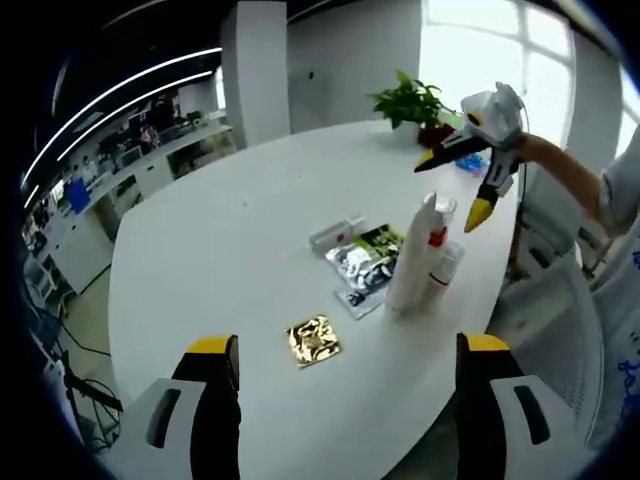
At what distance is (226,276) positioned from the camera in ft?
1.128

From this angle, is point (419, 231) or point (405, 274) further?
point (405, 274)

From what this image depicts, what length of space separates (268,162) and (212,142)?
3105mm

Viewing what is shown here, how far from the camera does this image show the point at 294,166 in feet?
2.297

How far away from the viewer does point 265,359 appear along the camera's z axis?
24.1 cm

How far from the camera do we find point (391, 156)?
77.3cm

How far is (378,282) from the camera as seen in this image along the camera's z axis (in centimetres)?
33.2

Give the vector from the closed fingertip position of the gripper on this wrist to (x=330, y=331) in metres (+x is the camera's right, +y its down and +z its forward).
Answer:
(-0.012, 0.065, 0.150)

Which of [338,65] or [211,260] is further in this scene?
[338,65]

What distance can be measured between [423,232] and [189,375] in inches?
7.71

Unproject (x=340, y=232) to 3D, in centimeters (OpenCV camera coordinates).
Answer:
(-0.1, -2.6, 39.1)

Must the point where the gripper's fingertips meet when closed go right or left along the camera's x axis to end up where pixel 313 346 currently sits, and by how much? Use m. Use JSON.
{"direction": "left", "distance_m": 0.034}

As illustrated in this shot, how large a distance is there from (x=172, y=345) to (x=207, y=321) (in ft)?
0.271

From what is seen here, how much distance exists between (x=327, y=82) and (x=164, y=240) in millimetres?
2852

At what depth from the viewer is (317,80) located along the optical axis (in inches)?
89.18

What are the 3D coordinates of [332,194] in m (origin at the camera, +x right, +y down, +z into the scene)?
(-0.022, -0.136, 0.543)

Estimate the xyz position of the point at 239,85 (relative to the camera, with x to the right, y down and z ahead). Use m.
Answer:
(-1.137, -1.807, 1.657)

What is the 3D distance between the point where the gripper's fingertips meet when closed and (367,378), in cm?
15.6

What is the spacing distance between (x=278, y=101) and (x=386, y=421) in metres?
2.977

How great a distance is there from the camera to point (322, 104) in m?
2.497

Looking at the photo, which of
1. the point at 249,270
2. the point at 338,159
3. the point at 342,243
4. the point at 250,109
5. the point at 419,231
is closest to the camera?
the point at 419,231

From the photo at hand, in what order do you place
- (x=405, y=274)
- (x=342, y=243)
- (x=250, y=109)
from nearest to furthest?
(x=405, y=274) → (x=342, y=243) → (x=250, y=109)

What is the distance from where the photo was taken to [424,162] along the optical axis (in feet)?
1.010

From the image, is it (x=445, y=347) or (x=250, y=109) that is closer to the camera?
(x=445, y=347)

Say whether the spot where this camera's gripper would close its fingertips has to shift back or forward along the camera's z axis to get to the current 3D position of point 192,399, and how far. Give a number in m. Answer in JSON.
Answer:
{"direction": "back", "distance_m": 0.079}

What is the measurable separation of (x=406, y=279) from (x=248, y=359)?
0.750 ft

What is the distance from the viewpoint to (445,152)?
0.911 feet
